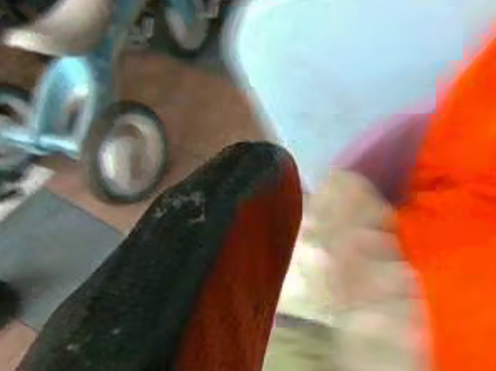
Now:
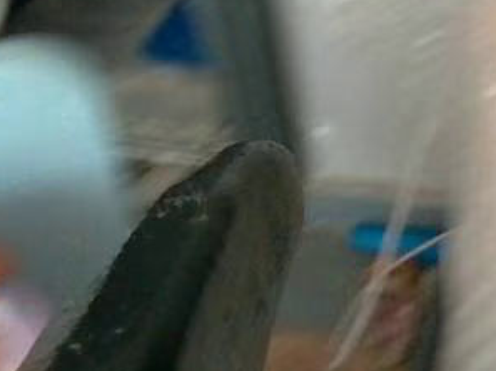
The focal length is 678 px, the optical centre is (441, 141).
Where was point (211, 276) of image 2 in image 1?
on the gripper
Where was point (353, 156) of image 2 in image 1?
out of view
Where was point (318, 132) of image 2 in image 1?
out of view
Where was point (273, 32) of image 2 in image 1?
out of view
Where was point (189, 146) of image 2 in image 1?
out of view
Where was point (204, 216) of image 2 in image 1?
on the gripper
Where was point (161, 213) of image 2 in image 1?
on the gripper
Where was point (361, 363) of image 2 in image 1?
out of view
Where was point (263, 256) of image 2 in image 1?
on the gripper
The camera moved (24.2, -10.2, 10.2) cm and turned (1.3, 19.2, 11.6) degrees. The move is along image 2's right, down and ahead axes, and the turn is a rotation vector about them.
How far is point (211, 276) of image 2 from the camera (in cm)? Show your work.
Same point in image 1: it moves with the camera, so can't triangulate
Estimated depth: about 6.7 cm
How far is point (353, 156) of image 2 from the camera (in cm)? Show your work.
Same point in image 1: out of view, so can't triangulate
Estimated depth: about 89.8 cm
